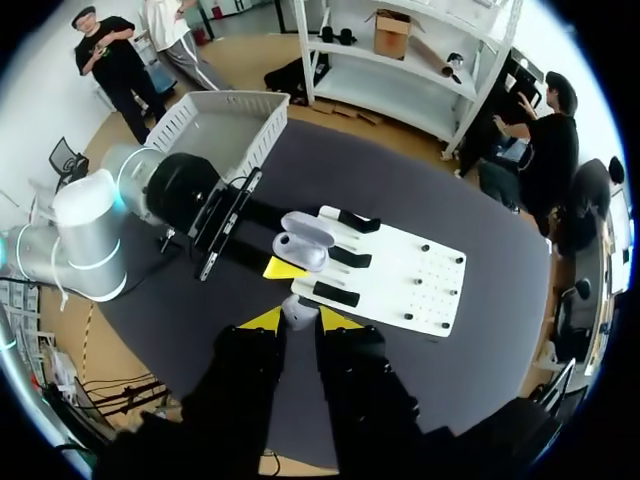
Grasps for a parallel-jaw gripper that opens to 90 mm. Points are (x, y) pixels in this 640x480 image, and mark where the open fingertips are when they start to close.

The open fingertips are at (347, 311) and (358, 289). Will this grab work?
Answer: Yes

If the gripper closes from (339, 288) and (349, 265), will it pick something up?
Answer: No

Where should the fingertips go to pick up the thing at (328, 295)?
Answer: [[339, 310], [350, 285]]

